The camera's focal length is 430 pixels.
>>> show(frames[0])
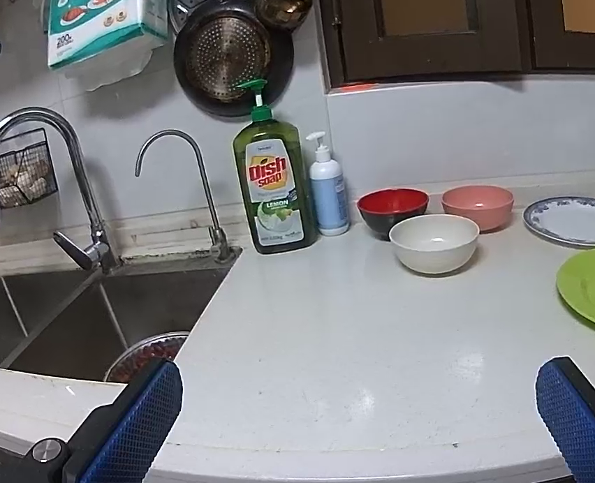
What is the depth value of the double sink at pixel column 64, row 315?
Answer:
around 72.9 centimeters
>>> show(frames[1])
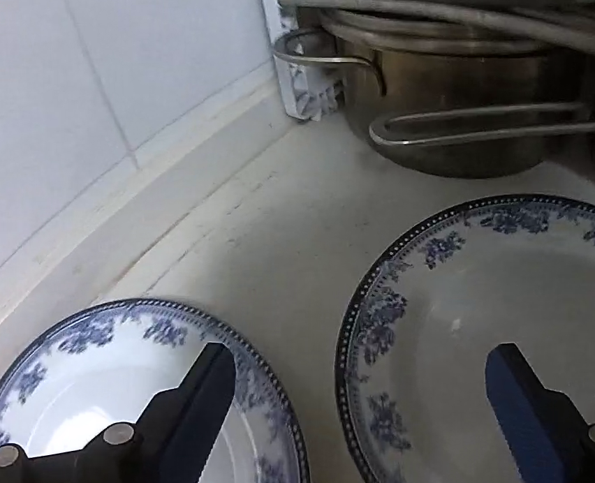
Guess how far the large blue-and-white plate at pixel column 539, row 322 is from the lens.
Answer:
around 19.4 centimeters
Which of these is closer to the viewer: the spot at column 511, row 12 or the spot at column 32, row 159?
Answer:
the spot at column 511, row 12
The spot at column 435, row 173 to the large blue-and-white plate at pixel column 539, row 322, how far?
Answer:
around 12.9 centimeters
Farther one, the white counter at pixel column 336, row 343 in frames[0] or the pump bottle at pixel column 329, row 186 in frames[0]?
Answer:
the pump bottle
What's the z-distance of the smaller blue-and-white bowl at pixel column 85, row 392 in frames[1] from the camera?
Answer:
around 22.1 centimeters
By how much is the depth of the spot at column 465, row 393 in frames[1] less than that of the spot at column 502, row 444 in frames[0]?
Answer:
11.2 centimeters
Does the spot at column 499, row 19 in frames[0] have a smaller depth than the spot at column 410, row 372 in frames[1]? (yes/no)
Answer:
no
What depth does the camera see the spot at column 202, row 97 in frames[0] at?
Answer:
around 74.5 centimeters
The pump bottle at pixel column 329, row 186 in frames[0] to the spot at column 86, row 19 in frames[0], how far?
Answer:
around 55.0 centimeters
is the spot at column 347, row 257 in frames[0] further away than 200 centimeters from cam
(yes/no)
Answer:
no
